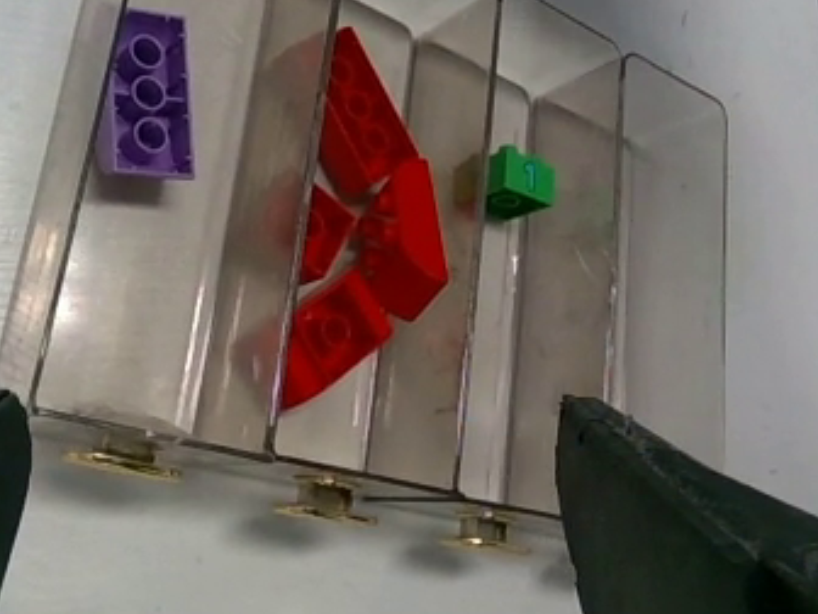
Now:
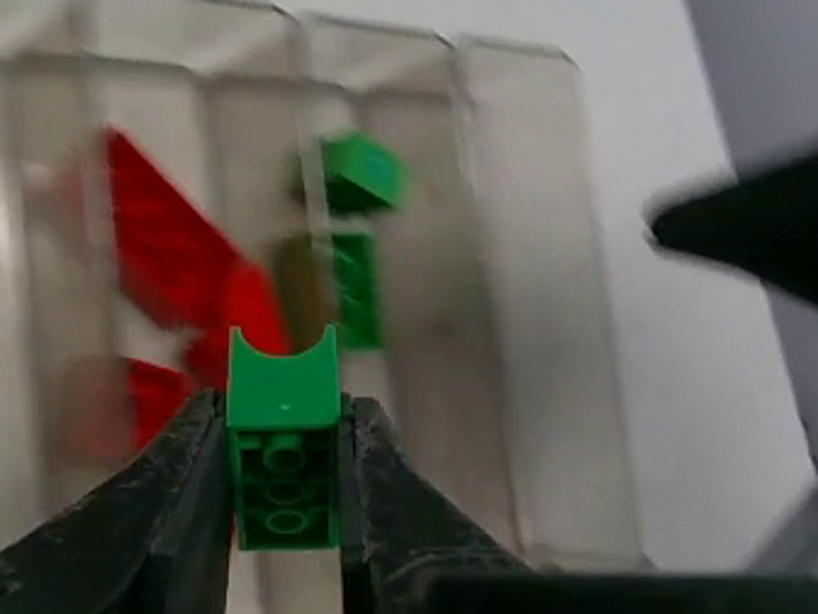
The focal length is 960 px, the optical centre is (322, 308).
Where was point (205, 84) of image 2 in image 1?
[419, 46]
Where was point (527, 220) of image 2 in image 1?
[664, 245]
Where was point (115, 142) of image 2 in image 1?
[346, 38]
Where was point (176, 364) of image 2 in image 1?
[346, 228]
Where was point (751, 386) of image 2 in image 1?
out of view
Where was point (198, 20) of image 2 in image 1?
out of view
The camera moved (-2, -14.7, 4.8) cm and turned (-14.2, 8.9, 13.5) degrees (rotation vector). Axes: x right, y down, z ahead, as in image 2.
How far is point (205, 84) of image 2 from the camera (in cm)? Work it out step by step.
Same point in image 1: (419, 46)
Lens distortion: small
Corrected for the turn = (419, 46) rotated by (14.2, -8.9, -13.5) degrees = (171, -233)
Shift in y = -233 - 84 = -317 px
Pixels from centre = -233 - 308 = -541 px
Depth = (focal length * move down - pixels from centre * move ahead) / shift = (960 * (-14.7) - (-541) * 4.8) / (-317) = (-14112 - (-2596.8)) / (-317) = -11515.2 / (-317) = 36.3 cm
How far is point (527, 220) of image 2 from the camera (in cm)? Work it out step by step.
Same point in image 1: (664, 245)
Lens distortion: small
Corrected for the turn = (664, 245) rotated by (14.2, -8.9, -13.5) degrees = (466, -57)
Shift in y = -57 - 220 = -277 px
Pixels from centre = -57 - 308 = -365 px
Depth = (focal length * move down - pixels from centre * move ahead) / shift = (960 * (-14.7) - (-365) * 4.8) / (-277) = (-14112 - (-1752)) / (-277) = -12360 / (-277) = 44.6 cm
